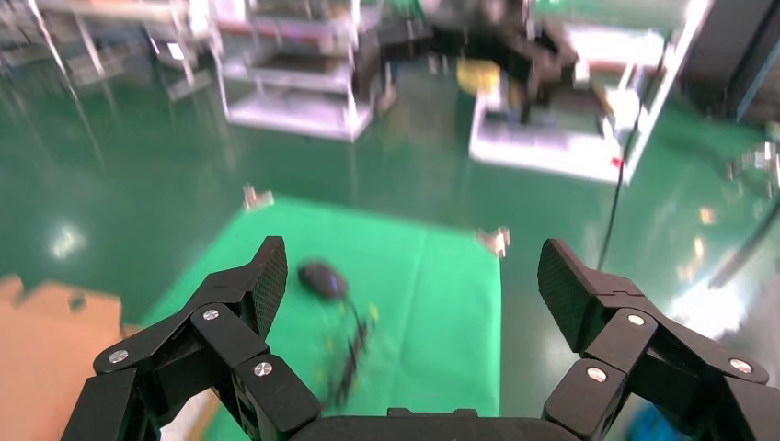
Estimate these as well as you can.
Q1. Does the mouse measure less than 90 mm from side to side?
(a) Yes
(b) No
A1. a

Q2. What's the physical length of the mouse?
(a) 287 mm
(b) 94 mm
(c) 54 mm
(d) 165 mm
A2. b

